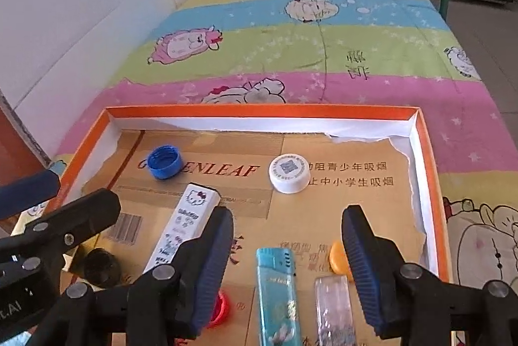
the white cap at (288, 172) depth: 21.7 centimetres
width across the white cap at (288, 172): 2.9 centimetres
